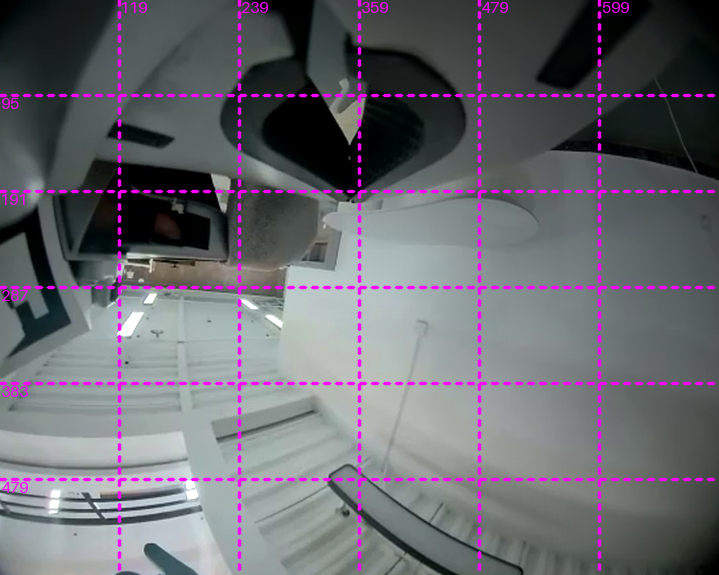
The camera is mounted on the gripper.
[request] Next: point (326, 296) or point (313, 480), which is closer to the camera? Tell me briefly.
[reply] Point (313, 480), by the look of it.
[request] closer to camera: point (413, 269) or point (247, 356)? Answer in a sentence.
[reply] Point (413, 269) sits closer.
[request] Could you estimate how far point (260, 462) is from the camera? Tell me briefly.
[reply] 1.12 m or so.
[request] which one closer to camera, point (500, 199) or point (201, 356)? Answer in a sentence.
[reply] Point (500, 199) is closer.
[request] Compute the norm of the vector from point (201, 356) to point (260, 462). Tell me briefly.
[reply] About 2.14 m, straight-line.
